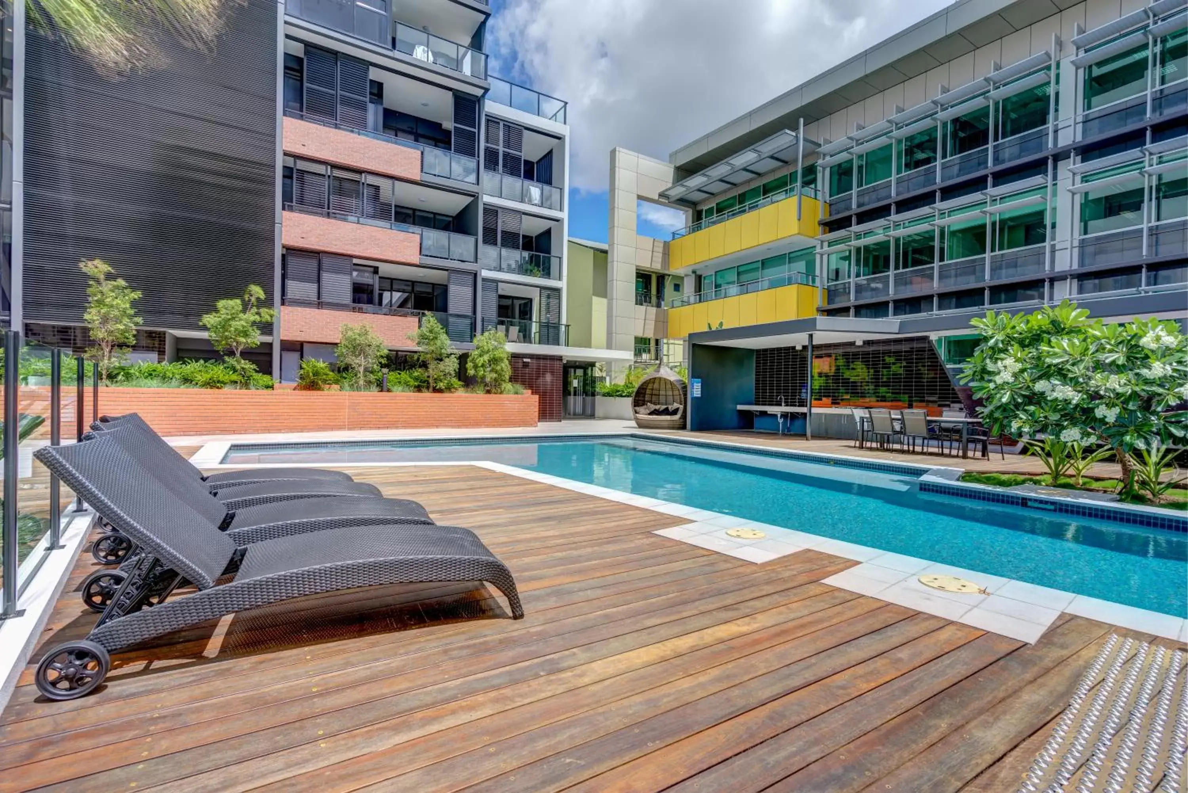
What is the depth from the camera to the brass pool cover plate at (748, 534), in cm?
465.2
